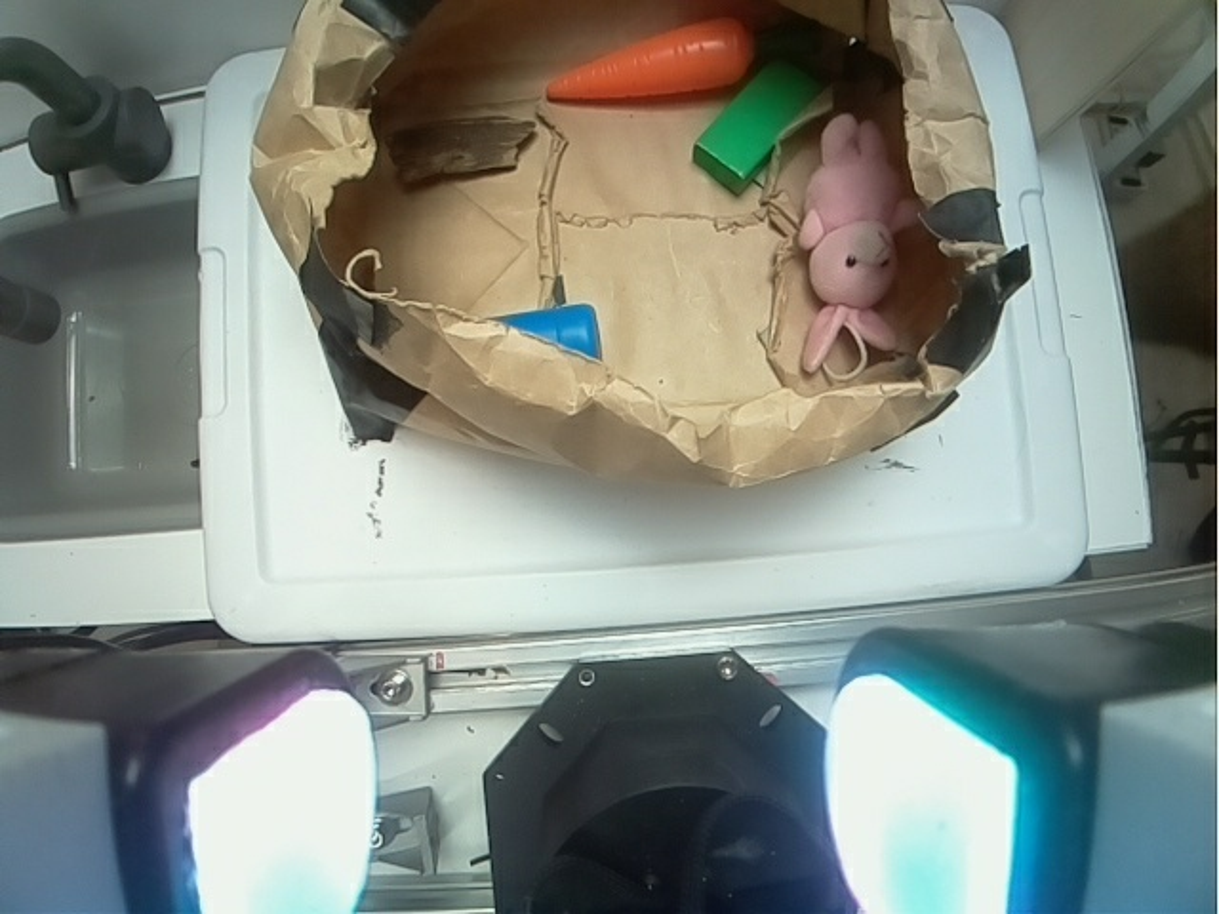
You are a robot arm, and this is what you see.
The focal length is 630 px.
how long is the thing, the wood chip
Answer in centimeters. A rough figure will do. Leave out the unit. 7
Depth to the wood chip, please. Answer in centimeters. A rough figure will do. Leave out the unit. 29
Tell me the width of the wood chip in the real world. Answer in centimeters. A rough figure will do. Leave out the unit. 3
